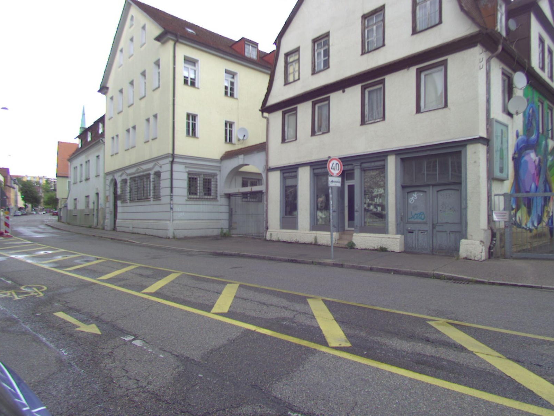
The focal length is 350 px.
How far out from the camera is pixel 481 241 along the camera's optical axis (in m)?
10.3

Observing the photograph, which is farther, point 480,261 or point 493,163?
point 493,163

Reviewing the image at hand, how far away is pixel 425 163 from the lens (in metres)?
13.9

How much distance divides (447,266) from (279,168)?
372 inches

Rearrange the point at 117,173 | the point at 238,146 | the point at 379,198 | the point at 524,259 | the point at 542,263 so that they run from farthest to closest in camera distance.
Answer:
1. the point at 117,173
2. the point at 238,146
3. the point at 379,198
4. the point at 524,259
5. the point at 542,263

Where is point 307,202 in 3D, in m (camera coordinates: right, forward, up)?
(1.39, 15.62, 0.26)

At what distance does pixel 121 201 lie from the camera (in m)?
24.9

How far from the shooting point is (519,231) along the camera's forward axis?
12180 mm

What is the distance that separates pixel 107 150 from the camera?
27307 millimetres

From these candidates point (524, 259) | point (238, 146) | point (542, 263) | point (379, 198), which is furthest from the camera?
point (238, 146)

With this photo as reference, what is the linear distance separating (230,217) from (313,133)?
8209 millimetres

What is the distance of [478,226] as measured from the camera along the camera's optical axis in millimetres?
10377

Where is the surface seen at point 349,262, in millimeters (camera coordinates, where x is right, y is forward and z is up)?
(2176, 10345, -1599)

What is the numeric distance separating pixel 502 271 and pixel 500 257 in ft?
8.28

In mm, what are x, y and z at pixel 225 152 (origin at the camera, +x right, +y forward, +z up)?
(-3159, 21208, 3306)

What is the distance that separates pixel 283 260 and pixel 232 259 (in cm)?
178

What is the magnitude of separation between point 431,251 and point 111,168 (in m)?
23.4

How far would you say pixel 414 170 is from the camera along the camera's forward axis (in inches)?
524

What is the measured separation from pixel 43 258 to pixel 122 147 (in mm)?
14613

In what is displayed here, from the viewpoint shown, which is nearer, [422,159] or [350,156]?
[422,159]

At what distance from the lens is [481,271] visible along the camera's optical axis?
8688 mm

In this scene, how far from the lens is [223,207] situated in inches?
827

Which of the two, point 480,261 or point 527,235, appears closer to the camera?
point 480,261
